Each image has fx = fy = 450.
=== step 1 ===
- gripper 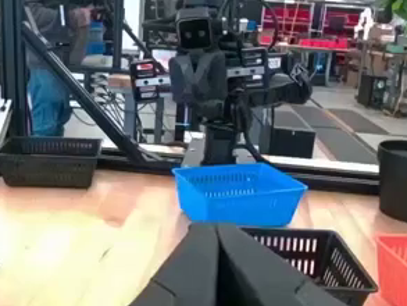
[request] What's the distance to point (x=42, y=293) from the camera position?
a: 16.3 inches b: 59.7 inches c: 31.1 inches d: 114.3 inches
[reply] a
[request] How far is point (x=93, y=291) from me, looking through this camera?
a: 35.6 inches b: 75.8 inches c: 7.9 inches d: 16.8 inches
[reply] d
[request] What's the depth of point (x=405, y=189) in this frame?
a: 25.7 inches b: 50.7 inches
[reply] a
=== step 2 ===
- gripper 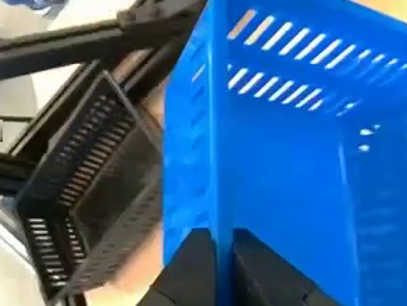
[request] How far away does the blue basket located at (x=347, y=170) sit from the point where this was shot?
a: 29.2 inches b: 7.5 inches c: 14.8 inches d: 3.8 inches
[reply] b
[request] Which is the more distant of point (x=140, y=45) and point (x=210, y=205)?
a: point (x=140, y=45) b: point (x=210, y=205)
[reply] a
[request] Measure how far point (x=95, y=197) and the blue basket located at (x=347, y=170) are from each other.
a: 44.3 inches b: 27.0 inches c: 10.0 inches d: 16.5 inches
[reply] c
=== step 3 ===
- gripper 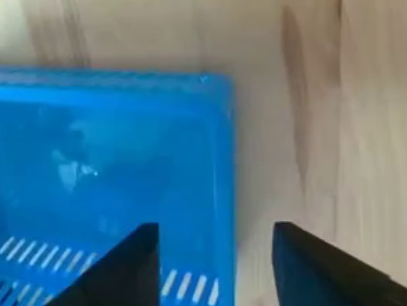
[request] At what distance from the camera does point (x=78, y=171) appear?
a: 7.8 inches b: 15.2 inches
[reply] a
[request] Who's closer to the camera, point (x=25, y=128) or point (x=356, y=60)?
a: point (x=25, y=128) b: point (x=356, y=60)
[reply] b
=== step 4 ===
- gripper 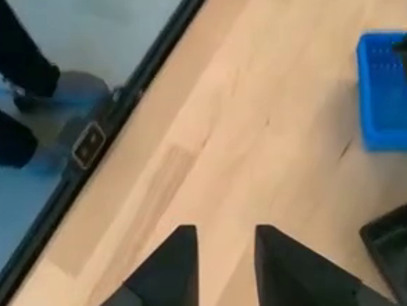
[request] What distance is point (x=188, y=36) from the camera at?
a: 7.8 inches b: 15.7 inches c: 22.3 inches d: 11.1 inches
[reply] c
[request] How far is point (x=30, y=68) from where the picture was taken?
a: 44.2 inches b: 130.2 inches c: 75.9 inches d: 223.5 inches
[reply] a
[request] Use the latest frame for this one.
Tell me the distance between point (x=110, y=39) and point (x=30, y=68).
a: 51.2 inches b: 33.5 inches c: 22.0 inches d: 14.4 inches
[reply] d
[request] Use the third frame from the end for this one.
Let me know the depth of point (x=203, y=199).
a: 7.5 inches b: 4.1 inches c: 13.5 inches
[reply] b
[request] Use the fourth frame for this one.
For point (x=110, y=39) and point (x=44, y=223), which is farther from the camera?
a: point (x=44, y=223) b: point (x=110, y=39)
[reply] b
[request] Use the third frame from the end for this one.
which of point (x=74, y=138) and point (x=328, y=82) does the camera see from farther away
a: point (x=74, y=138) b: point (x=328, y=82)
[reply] a
